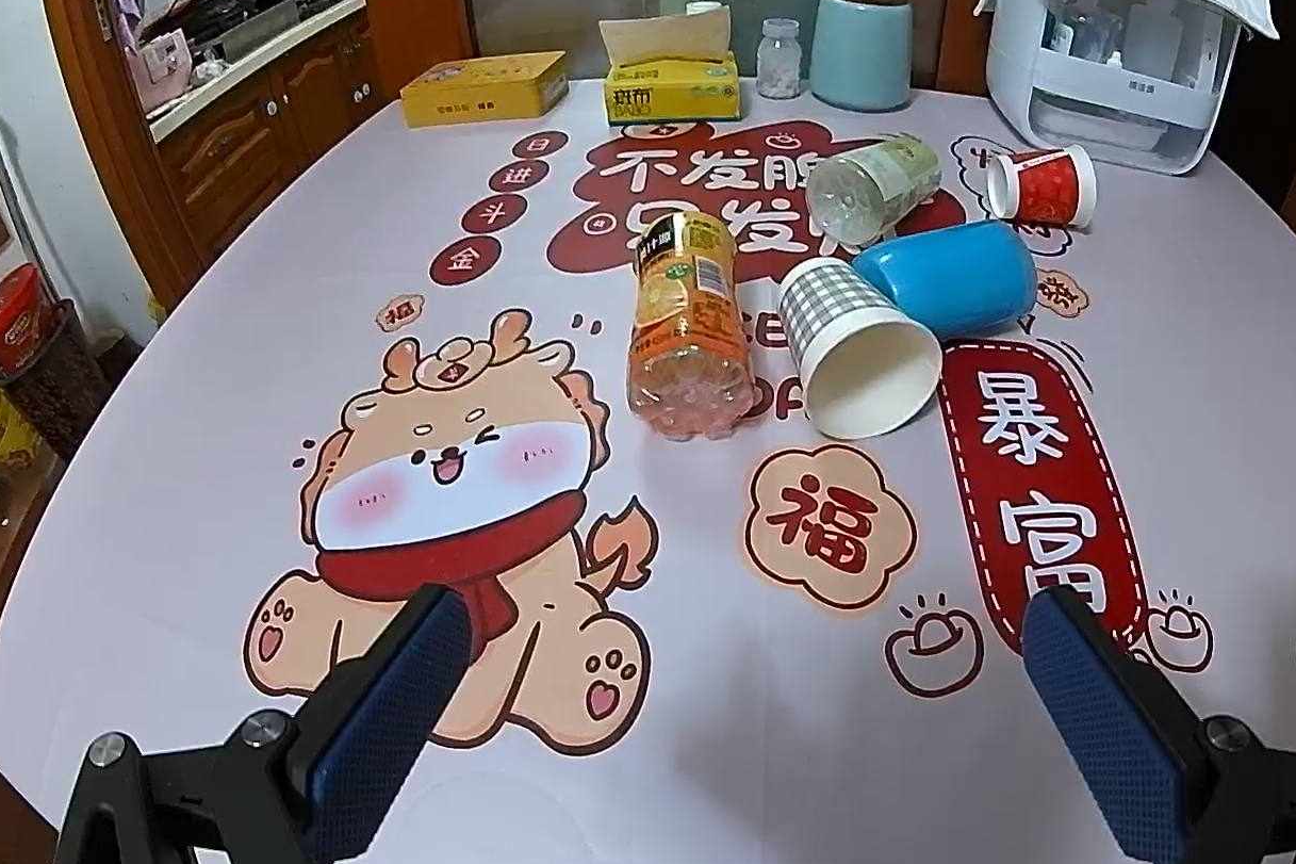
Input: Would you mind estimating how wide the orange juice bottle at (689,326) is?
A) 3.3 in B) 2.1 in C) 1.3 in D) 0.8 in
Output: B)
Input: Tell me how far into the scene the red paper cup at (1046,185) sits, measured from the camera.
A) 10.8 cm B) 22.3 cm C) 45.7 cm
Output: C)
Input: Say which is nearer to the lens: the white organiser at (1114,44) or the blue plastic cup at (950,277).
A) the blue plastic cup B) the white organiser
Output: A)
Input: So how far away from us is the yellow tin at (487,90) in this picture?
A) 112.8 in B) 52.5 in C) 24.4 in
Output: C)
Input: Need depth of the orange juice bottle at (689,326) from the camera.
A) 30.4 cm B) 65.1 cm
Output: A)
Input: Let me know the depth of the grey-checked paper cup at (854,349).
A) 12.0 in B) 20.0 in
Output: A)
